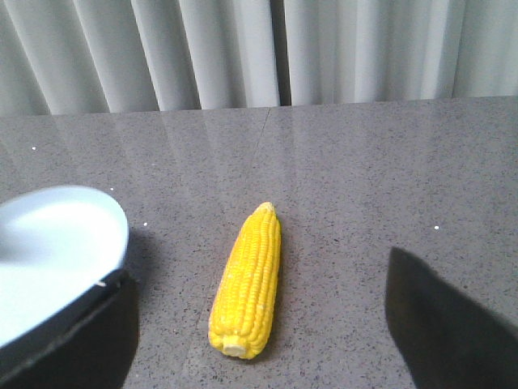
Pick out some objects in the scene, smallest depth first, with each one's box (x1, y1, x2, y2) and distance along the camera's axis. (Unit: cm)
1. yellow corn cob: [208, 203, 281, 359]; 30.8 cm
2. white plate: [0, 186, 129, 347]; 46.3 cm

